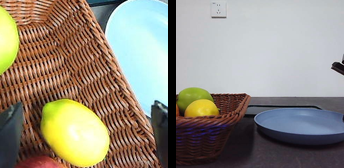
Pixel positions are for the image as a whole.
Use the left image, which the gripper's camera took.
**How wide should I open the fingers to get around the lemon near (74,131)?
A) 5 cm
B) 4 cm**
A)

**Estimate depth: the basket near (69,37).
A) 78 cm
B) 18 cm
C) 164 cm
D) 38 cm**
D)

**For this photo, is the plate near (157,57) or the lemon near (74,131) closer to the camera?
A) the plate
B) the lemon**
B)

